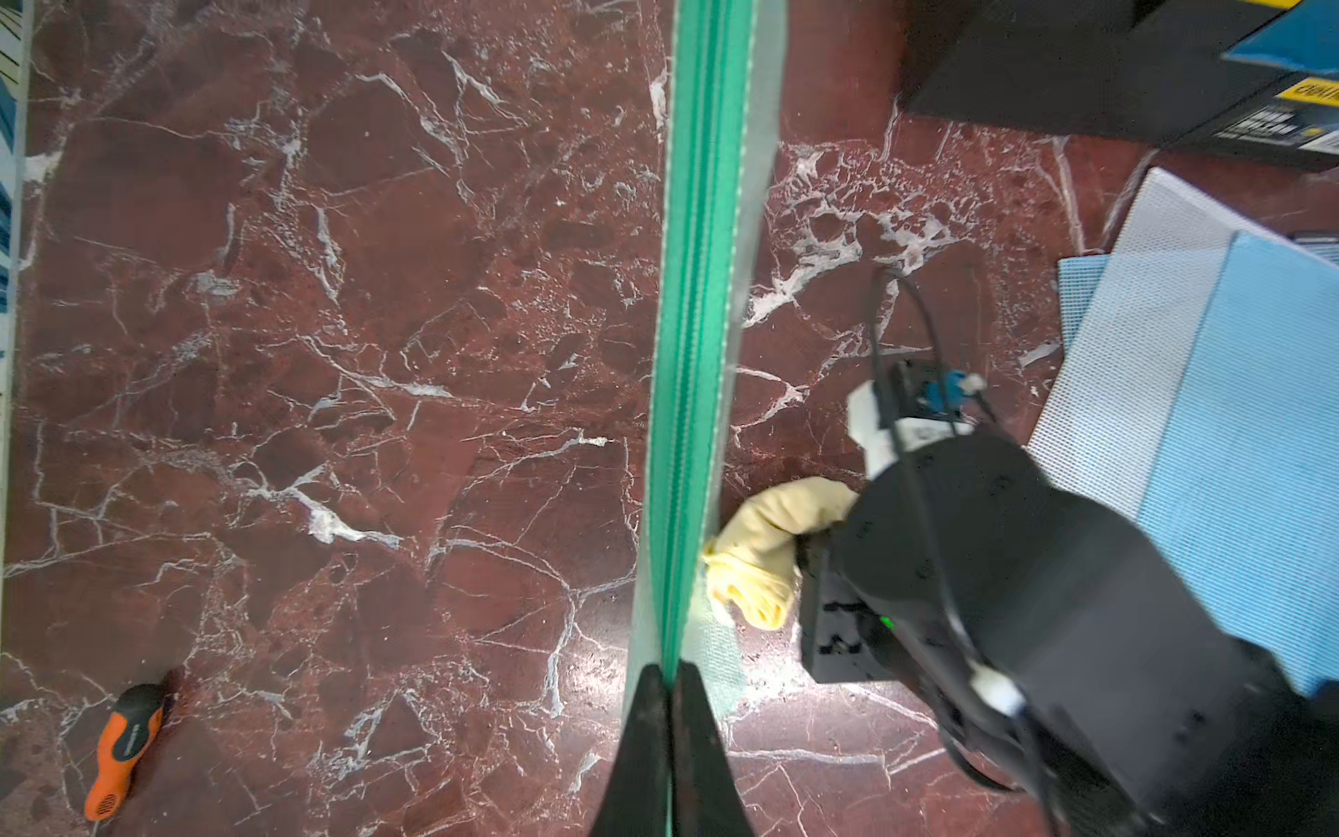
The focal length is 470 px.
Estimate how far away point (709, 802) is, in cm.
6.2
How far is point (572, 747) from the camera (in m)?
0.328
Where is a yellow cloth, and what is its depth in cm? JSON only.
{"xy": [750, 553], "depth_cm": 27.7}
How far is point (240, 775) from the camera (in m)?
0.323
